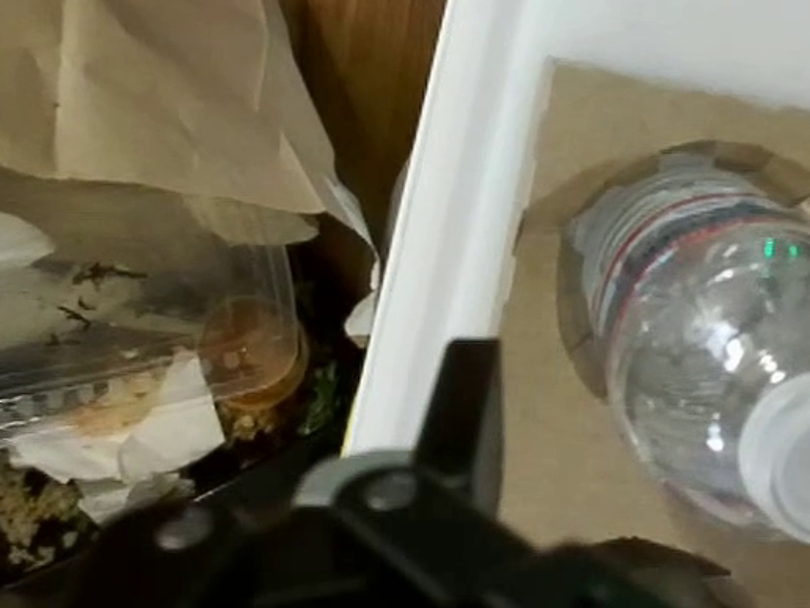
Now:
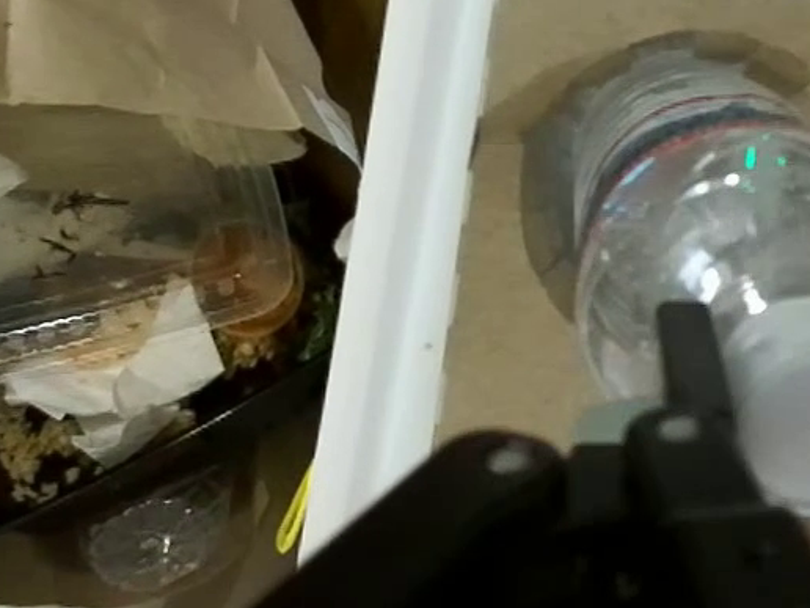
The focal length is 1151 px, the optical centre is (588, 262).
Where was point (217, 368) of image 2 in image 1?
[218, 439]
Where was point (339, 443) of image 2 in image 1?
hidden
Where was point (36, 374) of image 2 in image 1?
[42, 439]
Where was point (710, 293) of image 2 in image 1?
[734, 363]
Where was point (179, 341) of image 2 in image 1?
[183, 411]
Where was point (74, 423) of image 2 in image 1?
[75, 488]
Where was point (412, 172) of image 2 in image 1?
[445, 256]
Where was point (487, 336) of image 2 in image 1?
[522, 406]
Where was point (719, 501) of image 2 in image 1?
on the gripper
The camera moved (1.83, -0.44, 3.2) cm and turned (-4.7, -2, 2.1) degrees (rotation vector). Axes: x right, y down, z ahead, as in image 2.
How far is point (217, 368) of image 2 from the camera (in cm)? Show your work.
Same point in image 1: (218, 439)
Lens distortion: small
Corrected for the turn = (218, 439) rotated by (4.7, 2, -2.1) degrees = (270, 354)
Parallax in x = 270 - 217 = 53 px
Pixels from centre = 270 - 588 = -318 px
Depth = (focal length * move right - pixels from centre * move ahead) / parallax = (1151 * 1.83 - (-318) * 3.2) / 53 = (2106.33 - (-1017.6)) / 53 = 3123.93 / 53 = 58.9 cm
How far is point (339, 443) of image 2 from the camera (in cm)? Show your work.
Same point in image 1: hidden, so can't triangulate
Estimated depth: about 37.0 cm
